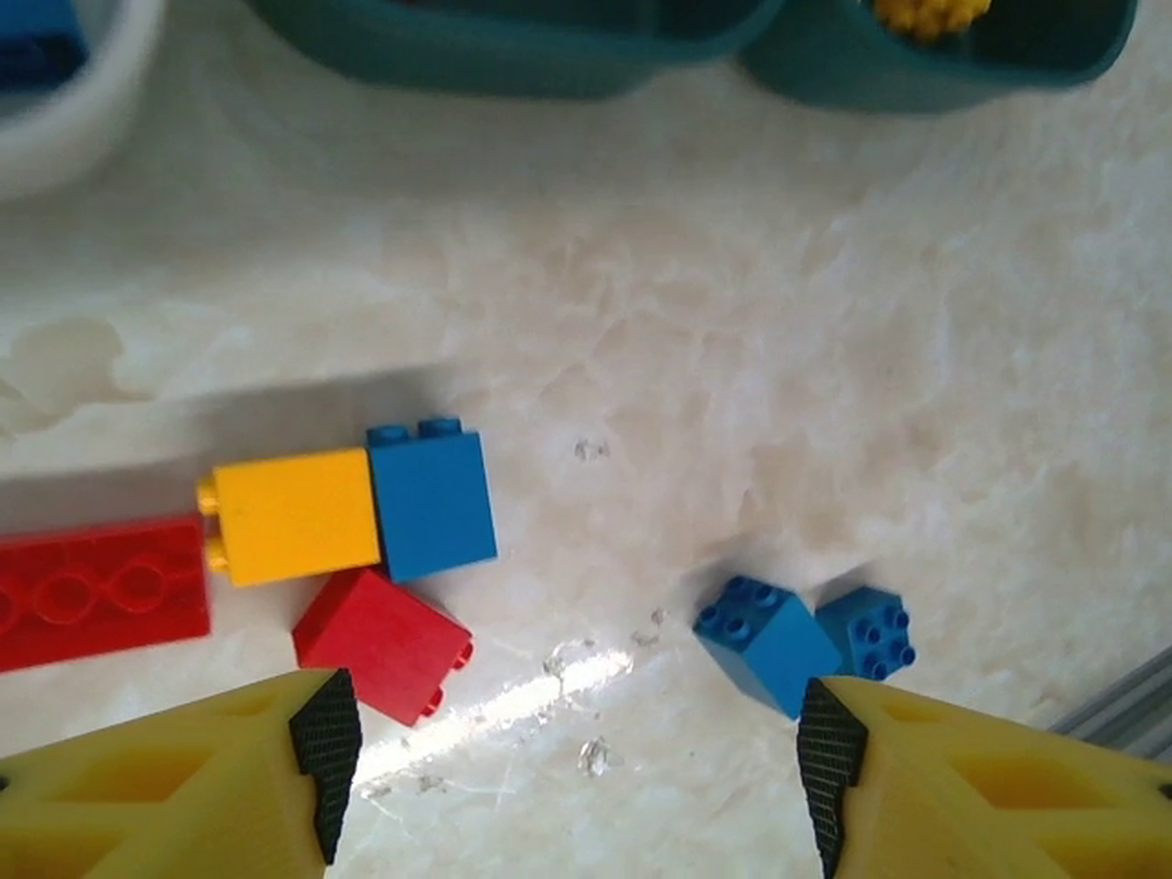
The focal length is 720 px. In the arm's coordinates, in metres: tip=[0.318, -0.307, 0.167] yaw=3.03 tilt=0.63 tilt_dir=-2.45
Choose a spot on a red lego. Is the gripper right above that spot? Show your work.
Red lego: at (86, 590)
Going straight down, the gripper lands at: (386, 562)
Error right in the image ≈ -0.073 m
Error up in the image ≈ -0.003 m
Image right, in the arm's axes = (cos(yaw), sin(yaw)) = (cos(3.03), sin(3.03)) = (-0.994, 0.111)
Image up, in the arm's axes = (-sin(yaw), cos(yaw)) = (-0.111, -0.994)
Move = error right × image right + error up × image up = -0.073 × (-0.994, 0.111) + (-0.003) × (-0.111, -0.994) = (0.073, -0.005) m
Target = tip + move = (0.318, -0.307) + (0.073, -0.005) = (0.391, -0.312) m
Length of the move = √(0.073² + (-0.005)²) = 0.073 m
Lined up (within 0.02 m)? 0.073 ≥ 0.02, so no
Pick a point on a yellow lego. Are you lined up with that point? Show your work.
Yellow lego: at (295, 517)
Going straight down, the gripper lands at: (386, 562)
Error right in the image ≈ -0.025 m
Error up in the image ≈ 0.014 m
Image right, in the arm's axes = (cos(yaw), sin(yaw)) = (cos(3.03), sin(3.03)) = (-0.994, 0.111)
Image up, in the arm's axes = (-sin(yaw), cos(yaw)) = (-0.111, -0.994)
Move = error right × image right + error up × image up = -0.025 × (-0.994, 0.111) + 0.014 × (-0.111, -0.994) = (0.023, -0.017) m
Target = tip + move = (0.318, -0.307) + (0.023, -0.017) = (0.341, -0.324) m
Length of the move = √(0.023² + (-0.017)²) = 0.029 m
Lined up (within 0.02 m)? 0.029 ≥ 0.02, so no
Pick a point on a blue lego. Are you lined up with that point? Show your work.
Blue lego: at (759, 630)
Going straight down, the gripper lands at: (386, 562)
Error right in the image ≈ 0.131 m
Error up in the image ≈ -0.034 m
Image right, in the arm's axes = (cos(yaw), sin(yaw)) = (cos(3.03), sin(3.03)) = (-0.994, 0.111)
Image up, in the arm's axes = (-sin(yaw), cos(yaw)) = (-0.111, -0.994)
Move = error right × image right + error up × image up = 0.131 × (-0.994, 0.111) + (-0.034) × (-0.111, -0.994) = (-0.126, 0.048) m
Target = tip + move = (0.318, -0.307) + (-0.126, 0.048) = (0.192, -0.259) m
Length of the move = √((-0.126)² + 0.048²) = 0.135 m
Lined up (within 0.02 m)? 0.135 ≥ 0.02, so no
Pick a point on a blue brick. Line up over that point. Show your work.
Blue brick: at (868, 621)
Going straight down, the gripper lands at: (386, 562)
Error right in the image ≈ 0.196 m
Error up in the image ≈ -0.040 m
Image right, in the arm's axes = (cos(yaw), sin(yaw)) = (cos(3.03), sin(3.03)) = (-0.994, 0.111)
Image up, in the arm's axes = (-sin(yaw), cos(yaw)) = (-0.111, -0.994)
Move = error right × image right + error up × image up = 0.196 × (-0.994, 0.111) + (-0.040) × (-0.111, -0.994) = (-0.190, 0.062) m
Target = tip + move = (0.318, -0.307) + (-0.190, 0.062) = (0.128, -0.245) m
Length of the move = √((-0.190)² + 0.062²) = 0.200 m
Lined up already (within 0.02 m)? 0.200 ≥ 0.02, so no
